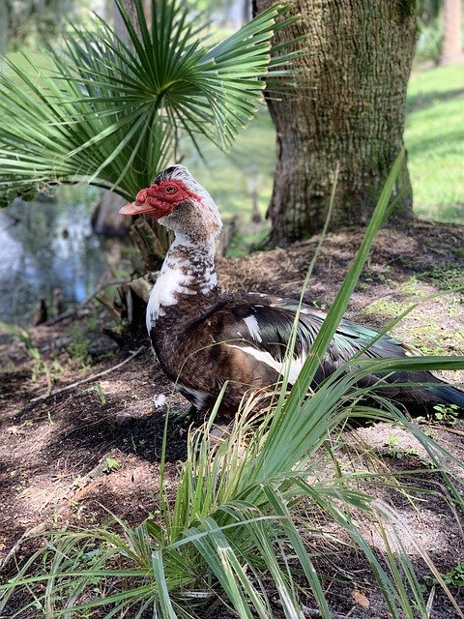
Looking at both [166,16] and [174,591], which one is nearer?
[174,591]

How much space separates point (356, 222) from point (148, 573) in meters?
3.83

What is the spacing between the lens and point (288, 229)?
5574 mm

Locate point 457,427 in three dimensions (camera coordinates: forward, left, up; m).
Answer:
(3.15, -1.04, -0.54)

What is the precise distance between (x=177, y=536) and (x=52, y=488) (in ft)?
4.14

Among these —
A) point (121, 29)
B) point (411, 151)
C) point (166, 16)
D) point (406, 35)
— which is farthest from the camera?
point (411, 151)

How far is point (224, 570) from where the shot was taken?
1.73 meters

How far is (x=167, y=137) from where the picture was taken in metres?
4.43

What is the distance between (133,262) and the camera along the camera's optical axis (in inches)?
260

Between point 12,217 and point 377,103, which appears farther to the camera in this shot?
point 12,217

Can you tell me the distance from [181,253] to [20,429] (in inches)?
59.7

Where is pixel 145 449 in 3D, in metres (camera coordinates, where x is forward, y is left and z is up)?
(3.37, 0.43, -0.69)

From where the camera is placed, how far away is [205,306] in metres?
3.19

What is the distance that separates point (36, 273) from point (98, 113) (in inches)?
217

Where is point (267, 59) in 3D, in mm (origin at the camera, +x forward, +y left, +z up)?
(3656, -189, 1337)

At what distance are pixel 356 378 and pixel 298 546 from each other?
52cm

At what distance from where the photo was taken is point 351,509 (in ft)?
8.43

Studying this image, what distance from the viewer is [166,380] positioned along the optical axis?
4066 millimetres

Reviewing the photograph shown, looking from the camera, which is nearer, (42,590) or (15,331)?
(42,590)

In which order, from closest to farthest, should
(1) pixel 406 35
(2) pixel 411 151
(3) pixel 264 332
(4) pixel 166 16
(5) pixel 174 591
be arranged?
(5) pixel 174 591, (3) pixel 264 332, (4) pixel 166 16, (1) pixel 406 35, (2) pixel 411 151

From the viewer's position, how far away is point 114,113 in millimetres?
3805

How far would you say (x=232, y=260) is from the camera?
5305 millimetres

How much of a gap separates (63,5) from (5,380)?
1749 cm
